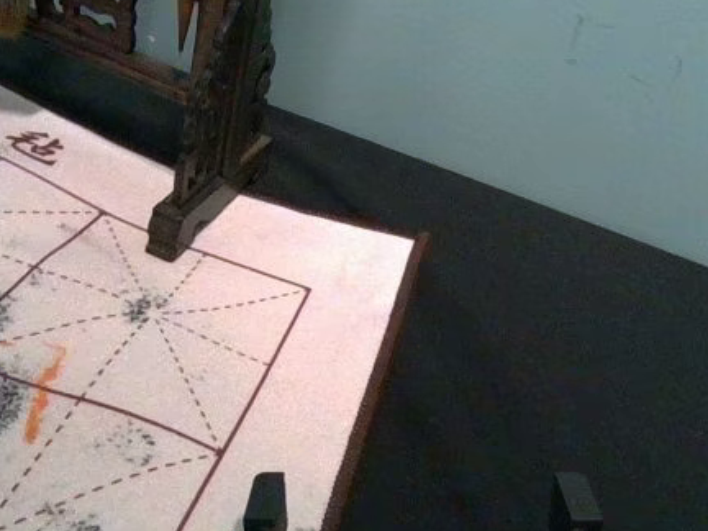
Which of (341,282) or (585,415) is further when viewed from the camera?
(341,282)

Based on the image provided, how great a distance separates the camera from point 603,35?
35.7 cm

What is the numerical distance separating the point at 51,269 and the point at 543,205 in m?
0.286

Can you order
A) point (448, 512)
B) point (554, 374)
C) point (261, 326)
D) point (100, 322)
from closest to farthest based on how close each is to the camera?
1. point (448, 512)
2. point (100, 322)
3. point (261, 326)
4. point (554, 374)

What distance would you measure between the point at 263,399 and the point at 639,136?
10.98 inches

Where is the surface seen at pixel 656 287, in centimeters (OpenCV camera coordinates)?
(17.8, 1.3, 36.9)

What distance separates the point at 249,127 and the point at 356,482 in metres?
0.180

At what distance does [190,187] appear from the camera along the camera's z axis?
0.937ft

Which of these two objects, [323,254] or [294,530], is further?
[323,254]

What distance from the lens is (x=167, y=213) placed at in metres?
0.278

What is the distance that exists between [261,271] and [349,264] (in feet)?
0.141

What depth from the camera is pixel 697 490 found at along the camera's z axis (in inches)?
10.08

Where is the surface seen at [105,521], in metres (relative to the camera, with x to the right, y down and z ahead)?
(-0.073, 0.075, 0.190)

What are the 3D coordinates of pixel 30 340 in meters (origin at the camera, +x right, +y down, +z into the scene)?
(-0.115, 0.027, 0.234)

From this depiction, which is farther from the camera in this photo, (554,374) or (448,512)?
(554,374)

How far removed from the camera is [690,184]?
38.7 cm

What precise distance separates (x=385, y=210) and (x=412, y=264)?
0.175 feet

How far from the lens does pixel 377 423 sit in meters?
0.244

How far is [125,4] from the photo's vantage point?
0.289m

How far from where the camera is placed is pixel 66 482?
19.7 cm

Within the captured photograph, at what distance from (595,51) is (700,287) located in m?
0.156

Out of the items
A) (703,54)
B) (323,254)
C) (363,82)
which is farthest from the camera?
(363,82)

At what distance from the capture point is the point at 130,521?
0.191 m
